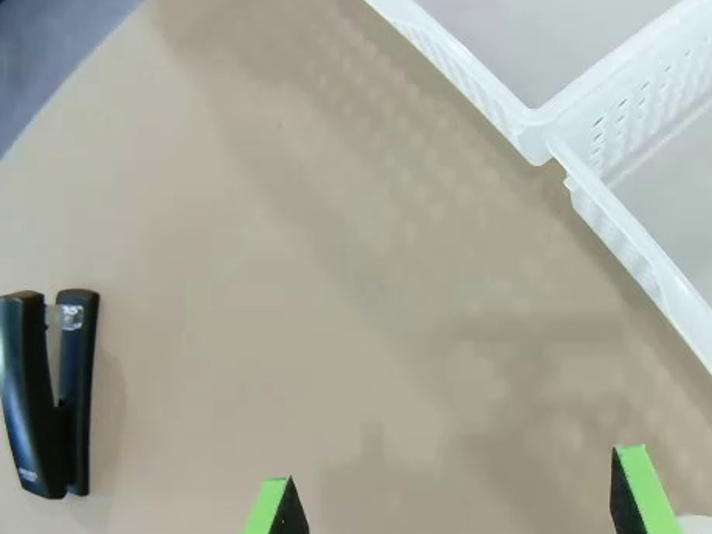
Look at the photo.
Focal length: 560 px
Of the pair the small black stapler at (45, 391) and the surface at (197, 72), the one farther out is the surface at (197, 72).
Of the pair the surface at (157, 31) and the surface at (486, 494), the one farther out is the surface at (157, 31).
Of the pair the surface at (120, 72) and the surface at (132, 499), the one farther out is the surface at (120, 72).
From where the picture was taken, the surface at (197, 433) is about 0.276 metres away.
As the crow flies, the surface at (214, 340) to the small black stapler at (45, 391) is 0.101 metres.
The surface at (214, 340) has a depth from the camera of 0.282 metres.
